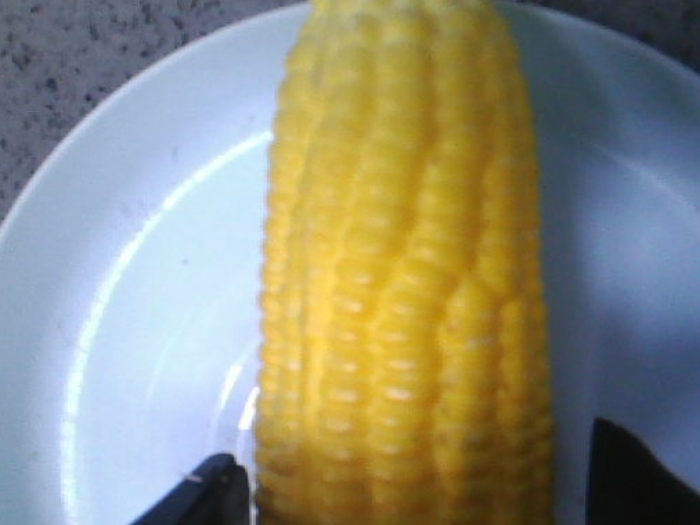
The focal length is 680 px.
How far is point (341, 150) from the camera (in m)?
0.10
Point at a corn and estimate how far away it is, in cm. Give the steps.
Position in the image: (406, 414)
Edges: (262, 328), (544, 328)
Span in the image = 544 - 262 = 282 px
Real span ≈ 4.2 cm
Distance = focal length × real span / span in the image = 680 × 4.2 / 282 = 10.1 cm
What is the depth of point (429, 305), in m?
0.09
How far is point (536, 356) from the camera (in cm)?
10.0
